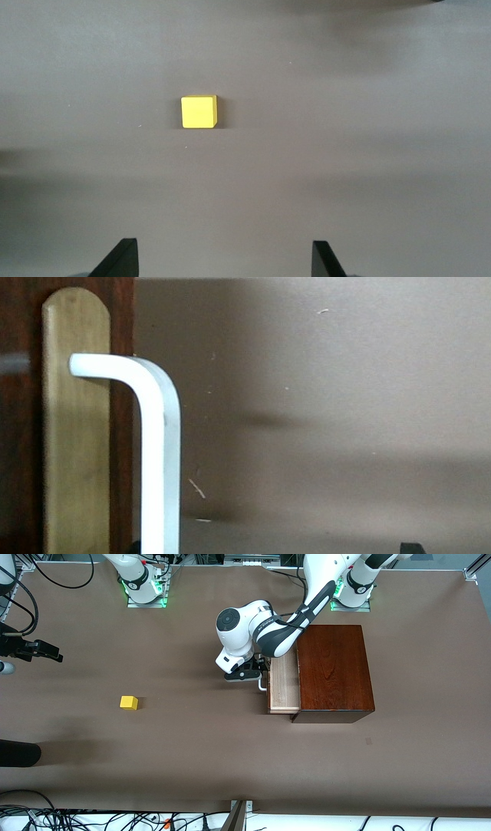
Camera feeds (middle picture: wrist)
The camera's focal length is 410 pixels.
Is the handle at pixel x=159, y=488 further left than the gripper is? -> yes
